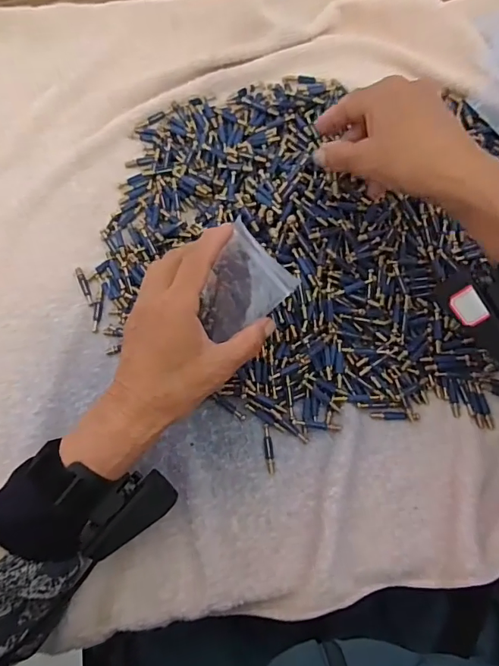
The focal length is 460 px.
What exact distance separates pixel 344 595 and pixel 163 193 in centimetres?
37.7

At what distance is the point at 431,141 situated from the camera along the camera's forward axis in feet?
0.965

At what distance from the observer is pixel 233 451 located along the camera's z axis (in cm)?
37.3

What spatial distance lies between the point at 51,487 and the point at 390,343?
0.905ft

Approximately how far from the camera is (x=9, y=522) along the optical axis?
11.14 inches

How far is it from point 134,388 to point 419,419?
233 millimetres

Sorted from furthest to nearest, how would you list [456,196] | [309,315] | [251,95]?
[251,95]
[309,315]
[456,196]

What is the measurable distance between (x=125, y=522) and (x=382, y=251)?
304mm

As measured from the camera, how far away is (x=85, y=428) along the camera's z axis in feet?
1.007

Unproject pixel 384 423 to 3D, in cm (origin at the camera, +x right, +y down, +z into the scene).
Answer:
(11.2, 7.6, 37.4)

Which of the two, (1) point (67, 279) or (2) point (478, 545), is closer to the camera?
(2) point (478, 545)

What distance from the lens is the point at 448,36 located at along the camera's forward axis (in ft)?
1.580

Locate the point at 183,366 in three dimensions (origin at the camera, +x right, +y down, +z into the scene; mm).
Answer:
(-44, 23, 305)

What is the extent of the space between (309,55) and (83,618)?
55.6 cm

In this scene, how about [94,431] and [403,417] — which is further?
[403,417]

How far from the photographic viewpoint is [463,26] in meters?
0.480

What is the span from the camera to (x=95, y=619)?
1.110ft

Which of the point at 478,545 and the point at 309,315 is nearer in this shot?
the point at 478,545

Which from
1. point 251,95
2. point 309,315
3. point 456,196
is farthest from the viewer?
point 251,95

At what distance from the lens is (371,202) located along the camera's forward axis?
42.2 cm

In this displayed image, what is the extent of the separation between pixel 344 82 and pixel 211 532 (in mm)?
456

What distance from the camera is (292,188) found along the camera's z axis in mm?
408

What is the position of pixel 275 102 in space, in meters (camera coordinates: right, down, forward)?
(0.027, -0.227, 0.474)
